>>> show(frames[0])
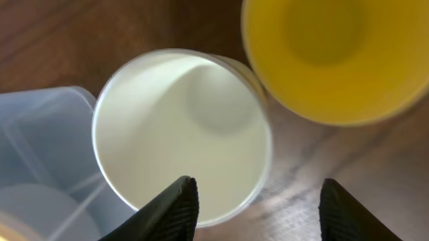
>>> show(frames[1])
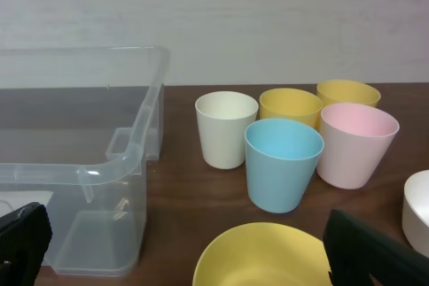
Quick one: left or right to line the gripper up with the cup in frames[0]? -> right
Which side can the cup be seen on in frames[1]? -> right
